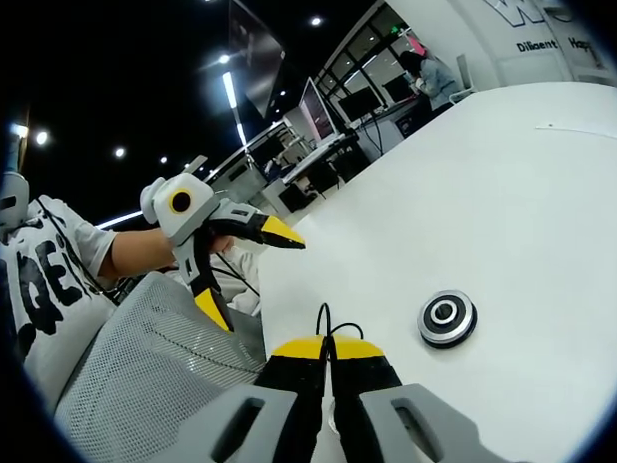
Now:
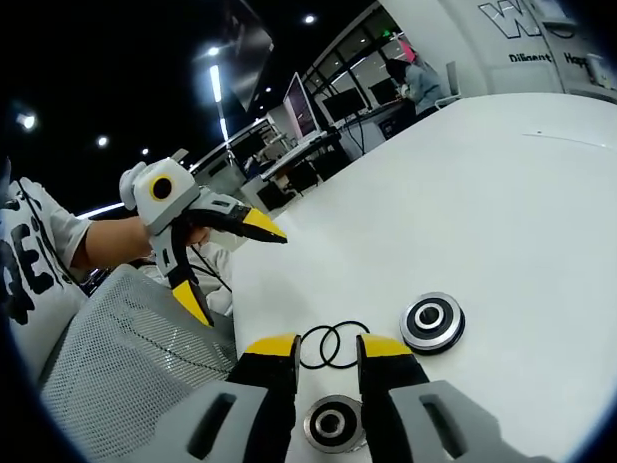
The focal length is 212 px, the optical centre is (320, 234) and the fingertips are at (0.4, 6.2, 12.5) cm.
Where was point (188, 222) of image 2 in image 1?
[210, 231]
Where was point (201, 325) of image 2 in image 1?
[222, 330]
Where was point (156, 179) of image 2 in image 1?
[175, 193]
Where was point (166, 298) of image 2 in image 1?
[191, 303]
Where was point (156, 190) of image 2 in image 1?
[175, 204]
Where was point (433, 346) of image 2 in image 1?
[447, 340]
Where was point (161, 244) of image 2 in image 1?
[184, 254]
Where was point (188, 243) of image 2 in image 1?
[211, 251]
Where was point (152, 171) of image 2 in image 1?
[170, 186]
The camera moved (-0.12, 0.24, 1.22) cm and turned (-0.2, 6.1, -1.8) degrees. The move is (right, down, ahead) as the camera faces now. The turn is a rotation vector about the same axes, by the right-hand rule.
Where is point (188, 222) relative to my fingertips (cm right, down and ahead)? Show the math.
Same point in image 1: (210, 231)
Lens distortion: too large to triangulate
Depth ≈ 21.9 cm
Right of the camera ≈ -15.8 cm
Down from the camera ≈ -1.5 cm
Offset = (right, down, depth) − fingertips = (-15.8, -1.5, 21.9) − (0.4, 6.2, 12.5) = (-16.2, -7.7, 9.4) cm
Is that point where the fingertips would close? no
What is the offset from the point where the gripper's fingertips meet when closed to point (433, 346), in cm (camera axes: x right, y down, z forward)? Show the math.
Same point in image 1: (447, 340)
Lens distortion: too large to triangulate
Depth ≈ 9.8 cm
Right of the camera ≈ 6.6 cm
Down from the camera ≈ 6.5 cm
Offset = (right, down, depth) − fingertips = (6.6, 6.5, 9.8) − (0.4, 6.2, 12.5) = (6.2, 0.3, -2.7) cm
Is that point where the fingertips would close? no
